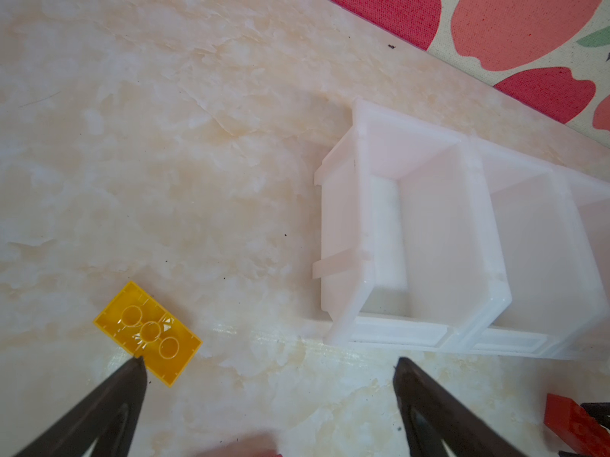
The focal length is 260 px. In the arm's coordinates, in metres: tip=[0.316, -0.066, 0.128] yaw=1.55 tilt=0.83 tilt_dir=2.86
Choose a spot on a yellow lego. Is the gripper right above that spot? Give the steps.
Yellow lego: pixel (151, 334)
Spot straight below the gripper: (225, 344)
Gap right in the image ≈ -0.053 m
Gap up in the image ≈ 0.008 m
Image right, in the arm's axes = (cos(yaw), sin(yaw)) = (cos(1.55), sin(1.55)) = (0.021, 1.000)
Image up, in the arm's axes = (-sin(yaw), cos(yaw)) = (-1.000, 0.021)
Move = gap right · image right + gap up · image up = -0.053 · (0.021, 1.000) + 0.008 · (-1.000, 0.021) = (-0.009, -0.053) m
New position = tip + move = (0.316, -0.066) + (-0.009, -0.053) = (0.307, -0.119) m
Distance to move = √((-0.009)² + (-0.053)²) = 0.054 m
Lined up (within 0.02 m)? 0.054 ≥ 0.02, so no
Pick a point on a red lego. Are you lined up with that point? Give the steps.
Red lego: pixel (568, 419)
Spot straight below the gripper: (225, 344)
Gap right in the image ≈ 0.347 m
Gap up in the image ≈ -0.076 m
Image right, in the arm's axes = (cos(yaw), sin(yaw)) = (cos(1.55), sin(1.55)) = (0.021, 1.000)
Image up, in the arm's axes = (-sin(yaw), cos(yaw)) = (-1.000, 0.021)
Move = gap right · image right + gap up · image up = 0.347 · (0.021, 1.000) + (-0.076) · (-1.000, 0.021) = (0.083, 0.345) m
New position = tip + move = (0.316, -0.066) + (0.083, 0.345) = (0.399, 0.279) m
Distance to move = √(0.083² + 0.345²) = 0.355 m
Lined up (within 0.02 m)? 0.355 ≥ 0.02, so no
